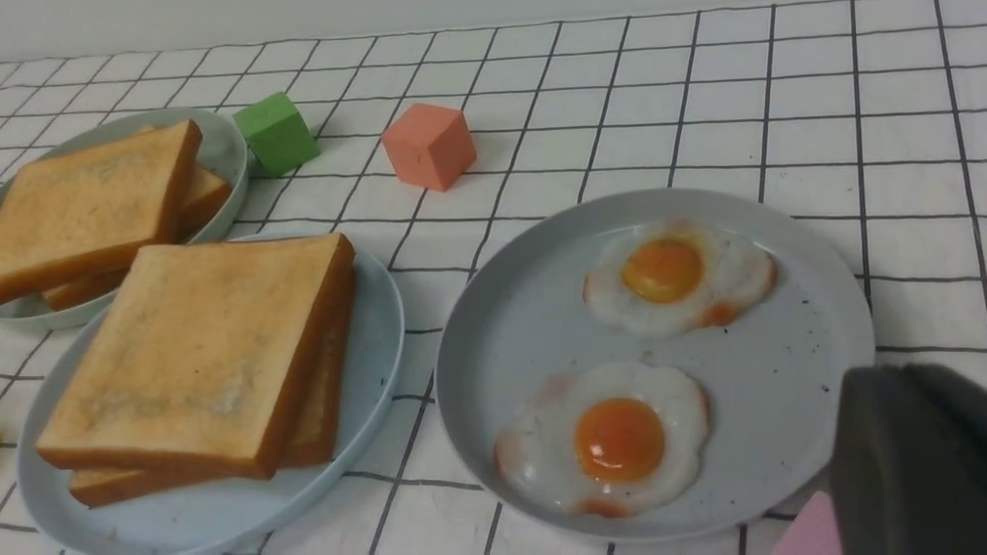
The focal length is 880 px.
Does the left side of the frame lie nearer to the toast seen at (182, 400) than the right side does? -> Yes
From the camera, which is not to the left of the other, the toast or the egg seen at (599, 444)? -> The egg
